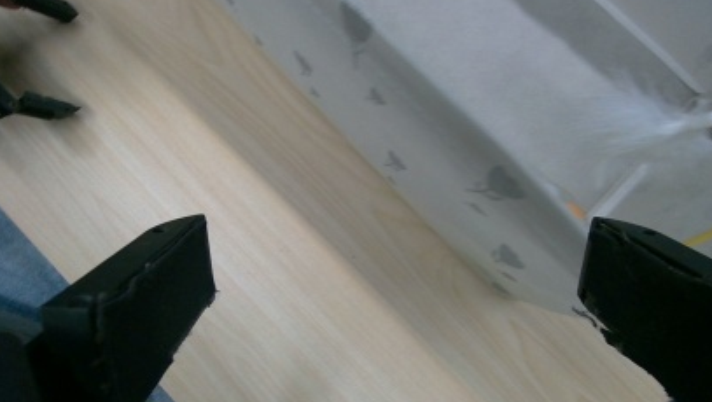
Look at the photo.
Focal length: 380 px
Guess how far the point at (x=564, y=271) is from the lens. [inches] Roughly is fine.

7 in

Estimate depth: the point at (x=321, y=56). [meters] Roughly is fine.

0.23 m

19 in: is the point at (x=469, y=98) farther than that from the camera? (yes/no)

No

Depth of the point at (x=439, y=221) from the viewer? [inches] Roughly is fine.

12 in

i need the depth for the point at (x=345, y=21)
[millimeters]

170 mm

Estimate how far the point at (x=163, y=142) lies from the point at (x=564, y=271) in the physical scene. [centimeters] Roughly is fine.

34 cm

